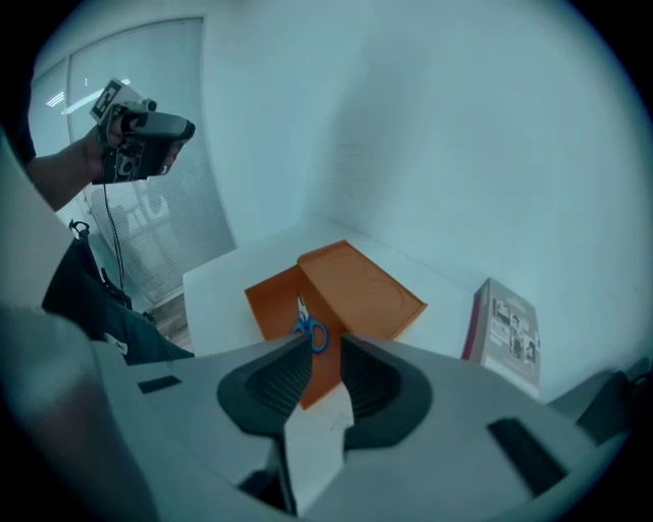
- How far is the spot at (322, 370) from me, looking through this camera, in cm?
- Around 22.6cm
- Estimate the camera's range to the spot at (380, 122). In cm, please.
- Around 32.8cm
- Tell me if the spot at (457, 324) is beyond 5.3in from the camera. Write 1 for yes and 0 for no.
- 1
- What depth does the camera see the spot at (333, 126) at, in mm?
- Around 436mm
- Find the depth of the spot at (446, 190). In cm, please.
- Around 29.6cm
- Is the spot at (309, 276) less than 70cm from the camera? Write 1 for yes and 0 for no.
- 1
